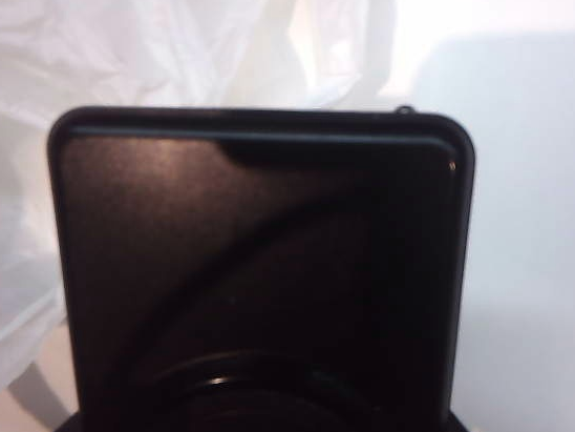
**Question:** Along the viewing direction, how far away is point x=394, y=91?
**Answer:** Approximately 18.9 cm.

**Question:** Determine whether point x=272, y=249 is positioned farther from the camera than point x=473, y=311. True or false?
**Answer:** False.

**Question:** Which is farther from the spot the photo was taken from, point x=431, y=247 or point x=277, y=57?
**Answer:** Point x=277, y=57.

